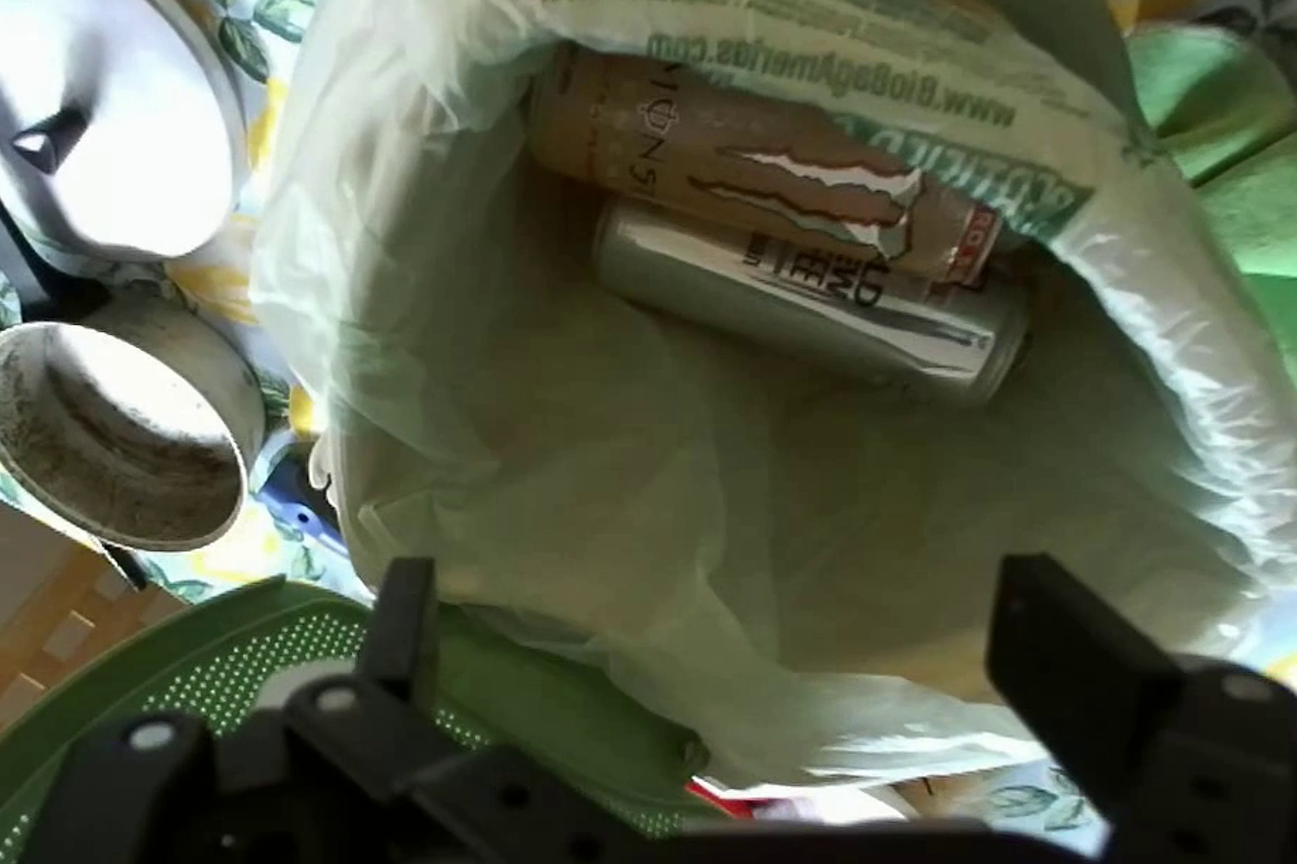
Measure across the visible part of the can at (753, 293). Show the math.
Real span ≈ 15.3 cm
Endpoints: (594, 259), (1018, 350)
Apparent span = √((1018 − 594)² + (350 − 259)²) = 434 px
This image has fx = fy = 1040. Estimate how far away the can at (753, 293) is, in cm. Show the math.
Depth = focal length × real span / apparent span = 1040 × 15.3 / 434 = 36.7 cm
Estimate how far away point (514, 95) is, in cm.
25.3
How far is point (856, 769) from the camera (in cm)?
32.7
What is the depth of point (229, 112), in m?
0.482
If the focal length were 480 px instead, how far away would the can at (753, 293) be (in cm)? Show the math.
Depth = focal length × real span / apparent span = 480 × 15.3 / 434 = 16.9 cm
